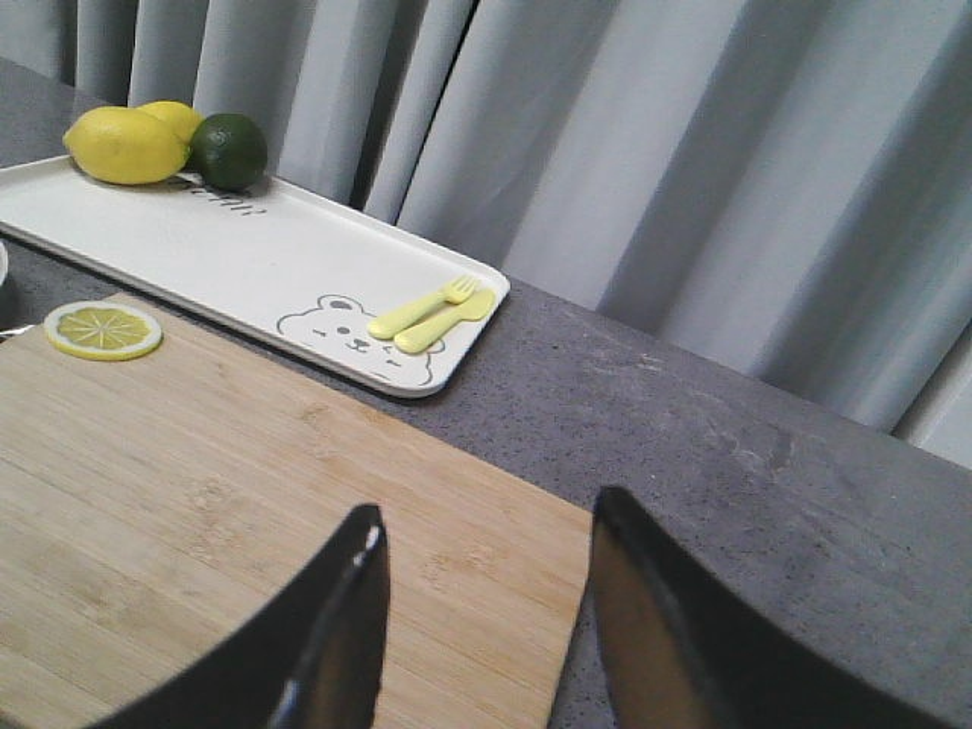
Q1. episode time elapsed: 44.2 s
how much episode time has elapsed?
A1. 44.2 s have elapsed in the episode.

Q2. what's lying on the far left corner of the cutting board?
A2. a yellow lemon slice

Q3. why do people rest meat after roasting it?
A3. Resting helps the meat hold on to its juices when it's cut.

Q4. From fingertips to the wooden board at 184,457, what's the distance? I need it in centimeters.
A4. 28.4 cm

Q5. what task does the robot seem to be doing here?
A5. probably handling toy food and kitchen items

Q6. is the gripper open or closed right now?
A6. It's open, with a clear gap between the two fingers.

